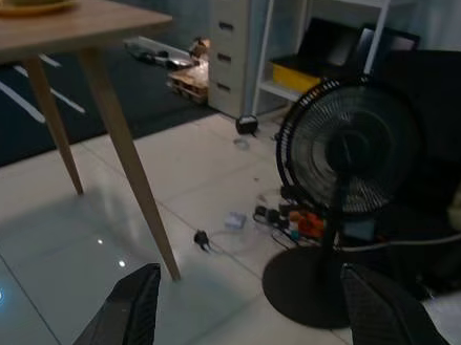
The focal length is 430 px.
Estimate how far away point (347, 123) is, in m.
0.92
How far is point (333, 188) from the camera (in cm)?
97.9
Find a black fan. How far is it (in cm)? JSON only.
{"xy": [349, 145], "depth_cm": 92.8}
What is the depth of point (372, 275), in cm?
10.2
